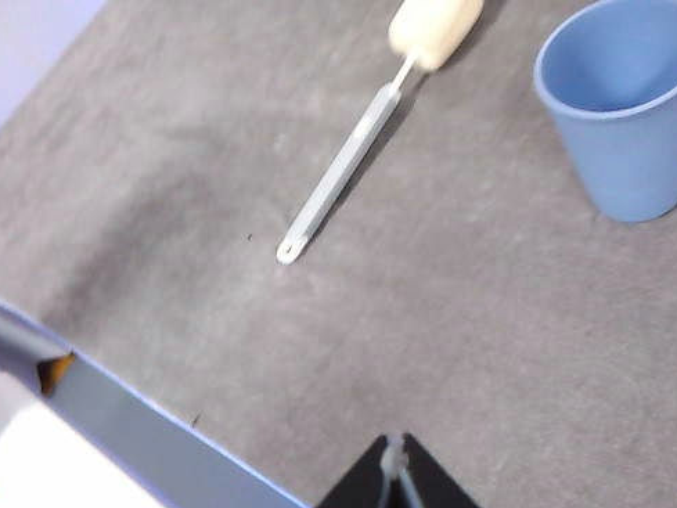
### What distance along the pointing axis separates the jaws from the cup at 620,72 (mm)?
Something like 266mm.

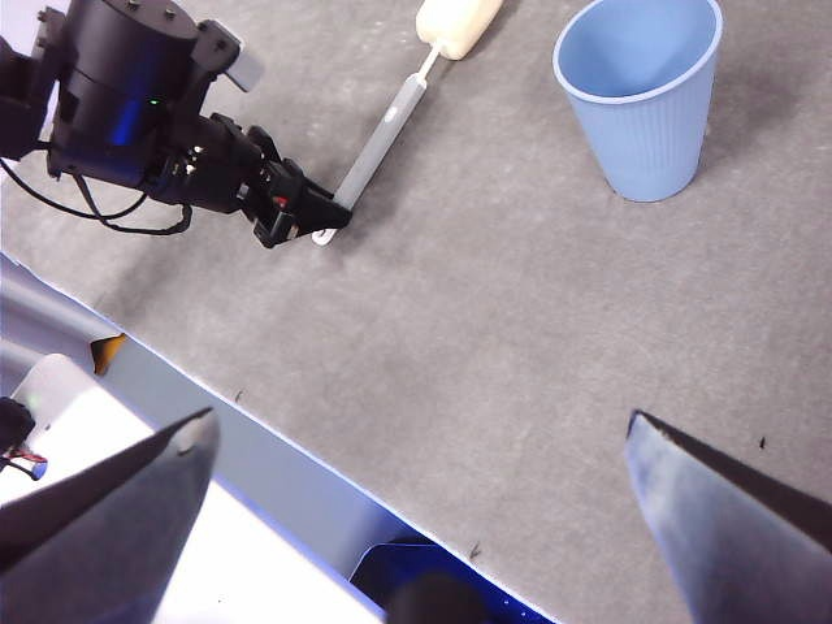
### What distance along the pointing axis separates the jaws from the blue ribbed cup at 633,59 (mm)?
Something like 263mm.

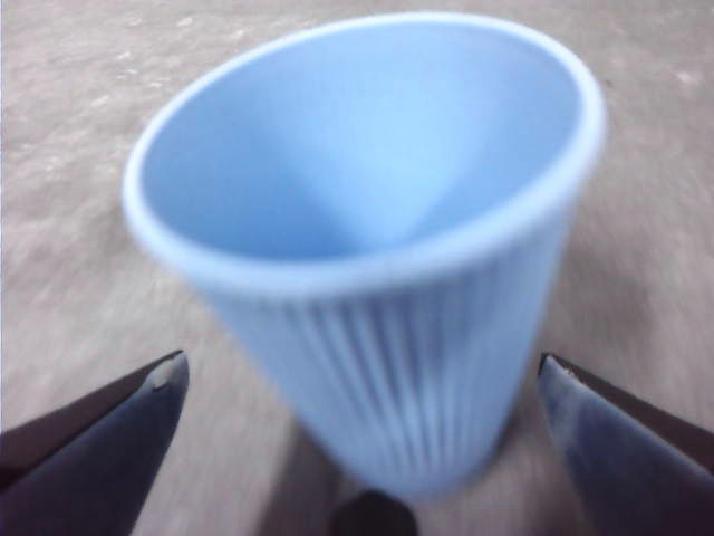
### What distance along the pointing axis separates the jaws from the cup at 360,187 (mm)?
Something like 18mm.

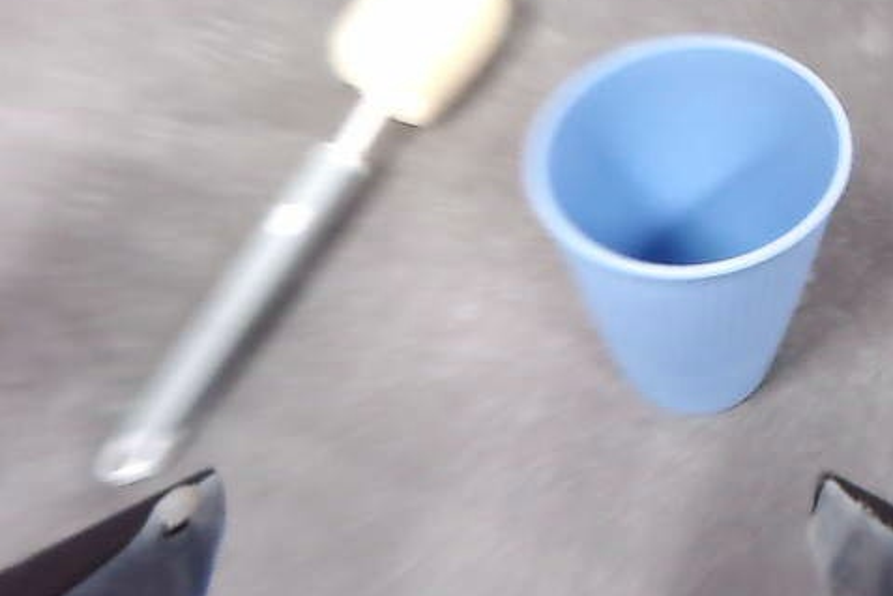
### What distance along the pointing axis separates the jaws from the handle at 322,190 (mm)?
Something like 254mm.

